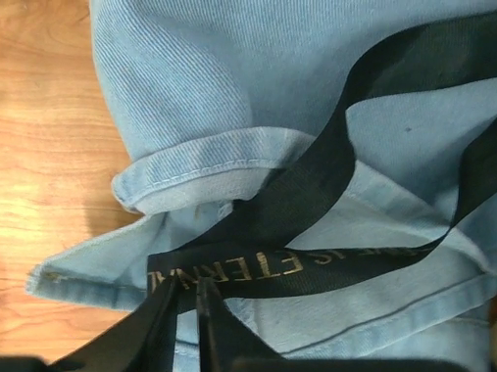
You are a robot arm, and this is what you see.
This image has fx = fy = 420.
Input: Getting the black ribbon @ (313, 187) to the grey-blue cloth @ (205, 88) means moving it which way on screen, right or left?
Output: left
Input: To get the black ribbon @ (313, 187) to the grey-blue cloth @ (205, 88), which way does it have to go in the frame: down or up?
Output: up
